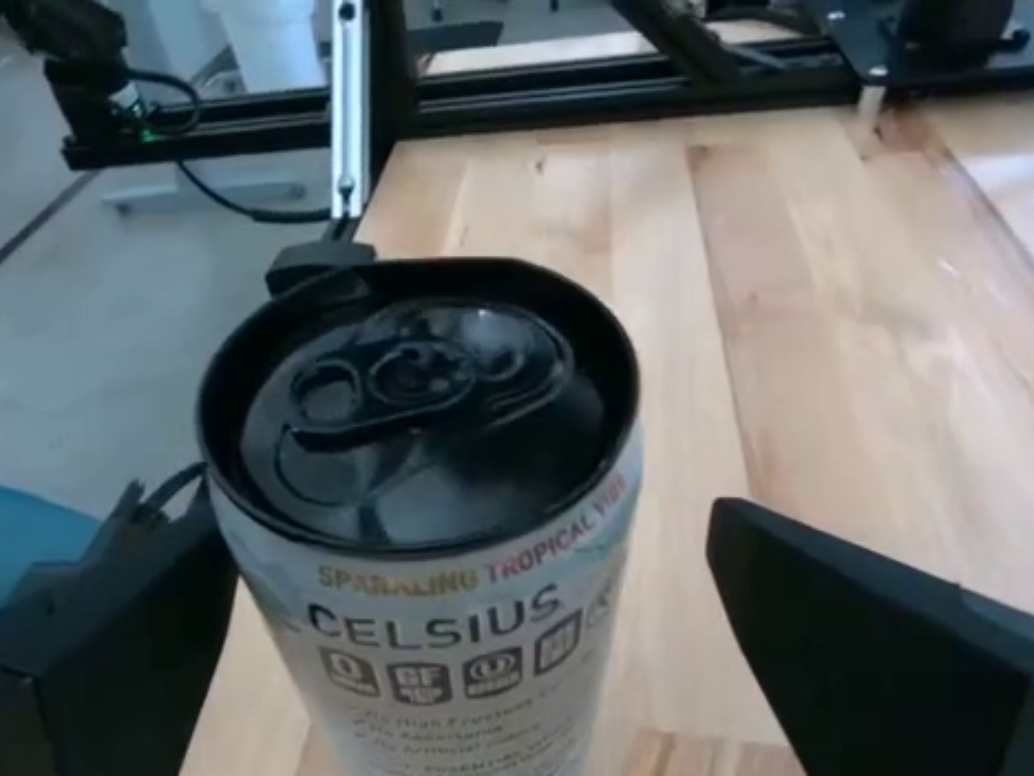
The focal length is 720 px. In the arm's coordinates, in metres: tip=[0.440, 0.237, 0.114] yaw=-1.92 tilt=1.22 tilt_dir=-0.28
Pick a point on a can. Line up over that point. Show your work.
Can: pixel (418, 405)
Spot straight below the gripper: (483, 522)
Error right in the image ≈ -0.006 m
Error up in the image ≈ -0.005 m (measured in the arm's xy plane; from this camera angle, the point appears above the landing spot)
Image right, in the arm's axes = (cos(yaw), sin(yaw)) = (cos(-1.92), sin(-1.92)) = (-0.342, -0.940)
Image up, in the arm's axes = (-sin(yaw), cos(yaw)) = (0.940, -0.342)
Move = error right × image right + error up × image up = -0.006 × (-0.342, -0.940) + (-0.005) × (0.940, -0.342) = (-0.003, 0.007) m
Goal = tip + move = (0.440, 0.237) + (-0.003, 0.007) = (0.437, 0.244) m
Length of the move = √((-0.003)² + 0.007²) = 0.008 m
Lined up before the move (within 0.02 m)? 0.008 < 0.02, so yes
